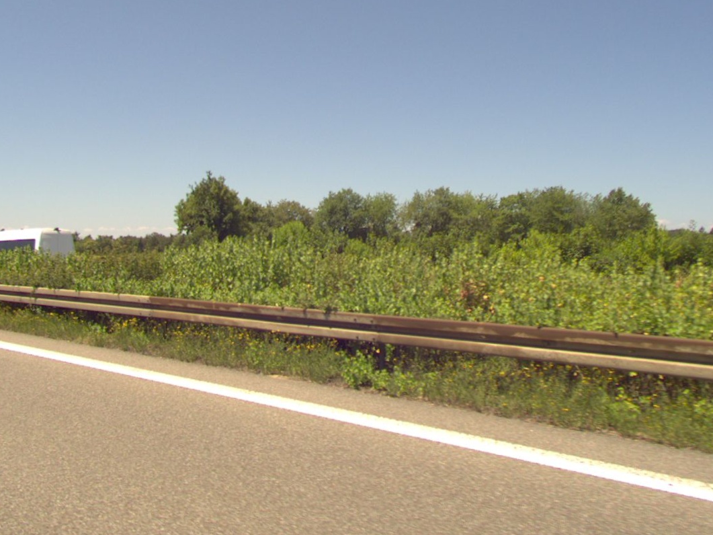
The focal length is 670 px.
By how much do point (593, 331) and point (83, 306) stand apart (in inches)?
312

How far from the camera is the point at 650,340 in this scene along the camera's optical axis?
5.66m

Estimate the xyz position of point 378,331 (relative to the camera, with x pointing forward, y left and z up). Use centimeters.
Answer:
(726, -22, -66)

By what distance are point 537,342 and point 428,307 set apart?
1.56 metres

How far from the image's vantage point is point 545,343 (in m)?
6.21

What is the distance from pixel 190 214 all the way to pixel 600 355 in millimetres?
61134

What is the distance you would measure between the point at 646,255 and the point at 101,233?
24520 mm

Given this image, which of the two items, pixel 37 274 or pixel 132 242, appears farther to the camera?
pixel 37 274

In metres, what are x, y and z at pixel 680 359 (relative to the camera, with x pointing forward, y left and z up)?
(5.60, -2.53, -0.70)

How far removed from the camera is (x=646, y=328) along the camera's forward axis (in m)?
6.05

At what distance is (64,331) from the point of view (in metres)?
11.0

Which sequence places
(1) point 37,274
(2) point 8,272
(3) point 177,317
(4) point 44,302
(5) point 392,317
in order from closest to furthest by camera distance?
(5) point 392,317 → (3) point 177,317 → (4) point 44,302 → (1) point 37,274 → (2) point 8,272

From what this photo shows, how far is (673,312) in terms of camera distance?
6330mm

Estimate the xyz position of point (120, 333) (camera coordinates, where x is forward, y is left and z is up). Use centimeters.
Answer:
(1169, 421, -114)

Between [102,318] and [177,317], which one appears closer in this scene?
[177,317]

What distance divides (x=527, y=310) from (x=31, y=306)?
8914 mm

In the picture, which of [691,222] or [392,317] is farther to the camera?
[691,222]

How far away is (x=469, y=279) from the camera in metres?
7.91

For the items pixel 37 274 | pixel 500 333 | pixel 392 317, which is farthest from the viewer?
pixel 37 274

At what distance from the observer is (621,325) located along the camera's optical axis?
6.06m

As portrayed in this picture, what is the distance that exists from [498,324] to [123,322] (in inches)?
234

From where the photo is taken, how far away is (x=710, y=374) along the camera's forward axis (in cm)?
544

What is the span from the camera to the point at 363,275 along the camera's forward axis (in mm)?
9012
